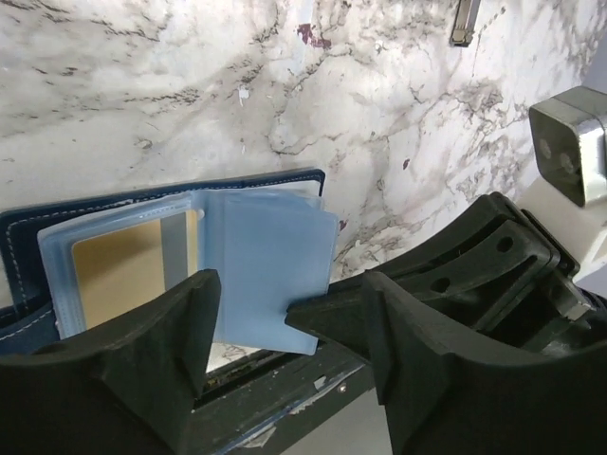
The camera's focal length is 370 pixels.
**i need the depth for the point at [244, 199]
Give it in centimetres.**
It's roughly 18.0 centimetres from the lens.

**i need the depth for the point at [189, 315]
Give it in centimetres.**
It's roughly 11.3 centimetres from the lens.

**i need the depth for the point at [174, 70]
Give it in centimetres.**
It's roughly 15.0 centimetres from the lens.

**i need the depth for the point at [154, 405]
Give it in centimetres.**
It's roughly 8.8 centimetres from the lens.

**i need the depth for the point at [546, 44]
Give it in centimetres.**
It's roughly 40.9 centimetres from the lens.

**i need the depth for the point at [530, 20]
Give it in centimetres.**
It's roughly 35.5 centimetres from the lens.

